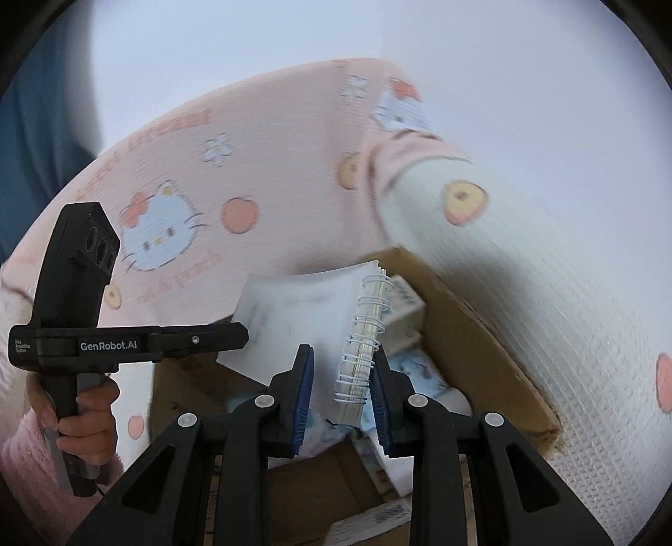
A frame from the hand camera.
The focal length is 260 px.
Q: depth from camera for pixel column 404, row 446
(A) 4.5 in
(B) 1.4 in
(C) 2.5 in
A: C
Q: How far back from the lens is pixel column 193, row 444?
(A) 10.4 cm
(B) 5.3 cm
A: B
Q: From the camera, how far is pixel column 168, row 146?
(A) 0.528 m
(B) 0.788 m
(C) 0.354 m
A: C
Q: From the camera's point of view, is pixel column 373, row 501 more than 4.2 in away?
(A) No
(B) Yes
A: B
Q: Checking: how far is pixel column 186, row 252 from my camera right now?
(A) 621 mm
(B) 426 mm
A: B
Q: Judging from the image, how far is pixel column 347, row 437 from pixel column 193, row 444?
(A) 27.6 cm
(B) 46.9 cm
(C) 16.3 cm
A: A
